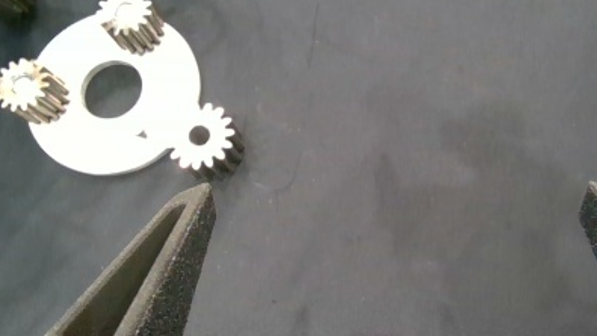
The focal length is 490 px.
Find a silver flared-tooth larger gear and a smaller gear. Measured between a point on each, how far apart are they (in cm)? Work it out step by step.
Silver flared-tooth larger gear: at (132, 23), depth ≈ 37.1 cm
Smaller gear: at (210, 152), depth ≈ 35.8 cm
Difference across the image ≈ 11.8 cm
Depth difference = 37.1 - 35.8 = 1.3 cm
Straight-line distance = √(difference across the image² + depth difference²) = √(11.8² + 1.3²) = 11.9 cm
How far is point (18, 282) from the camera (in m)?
0.37
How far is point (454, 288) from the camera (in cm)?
35.7
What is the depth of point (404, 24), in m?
0.40
